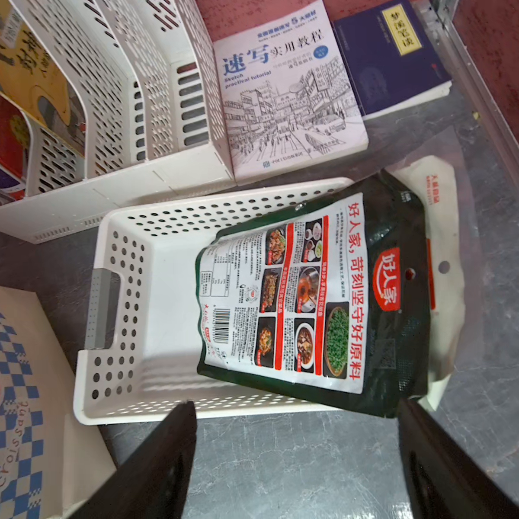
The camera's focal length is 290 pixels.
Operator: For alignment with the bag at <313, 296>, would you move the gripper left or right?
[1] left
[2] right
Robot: [2] right
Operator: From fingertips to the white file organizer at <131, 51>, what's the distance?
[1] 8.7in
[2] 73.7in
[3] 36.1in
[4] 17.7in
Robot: [4] 17.7in
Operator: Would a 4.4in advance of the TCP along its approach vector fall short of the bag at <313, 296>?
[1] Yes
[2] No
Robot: [1] Yes
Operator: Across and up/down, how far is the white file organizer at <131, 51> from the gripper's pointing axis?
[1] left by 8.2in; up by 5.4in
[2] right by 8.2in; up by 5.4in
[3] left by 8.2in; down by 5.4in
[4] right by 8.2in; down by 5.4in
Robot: [1] left by 8.2in; up by 5.4in
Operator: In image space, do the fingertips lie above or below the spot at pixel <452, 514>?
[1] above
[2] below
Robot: [1] above
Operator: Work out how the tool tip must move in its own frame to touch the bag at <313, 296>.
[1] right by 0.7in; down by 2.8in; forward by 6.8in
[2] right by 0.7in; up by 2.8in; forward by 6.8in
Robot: [1] right by 0.7in; down by 2.8in; forward by 6.8in
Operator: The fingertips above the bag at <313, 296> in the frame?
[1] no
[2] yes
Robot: [1] no
